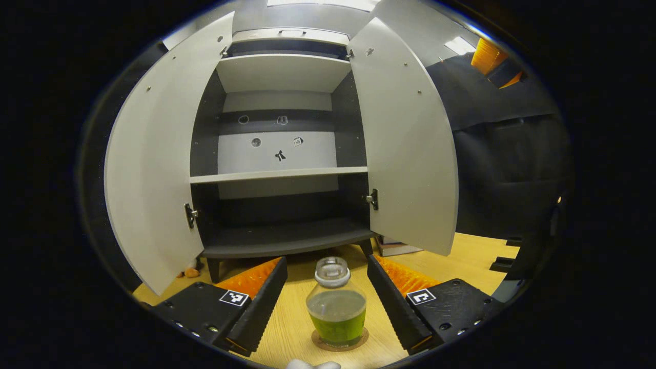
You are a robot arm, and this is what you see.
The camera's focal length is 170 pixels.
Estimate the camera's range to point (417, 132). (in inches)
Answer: 10.6
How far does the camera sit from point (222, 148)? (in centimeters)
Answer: 51.7
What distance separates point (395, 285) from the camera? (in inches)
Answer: 3.4
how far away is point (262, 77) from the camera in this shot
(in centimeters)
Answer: 44.7
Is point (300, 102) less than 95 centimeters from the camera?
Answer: yep
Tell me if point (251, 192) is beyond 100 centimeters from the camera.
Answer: nope
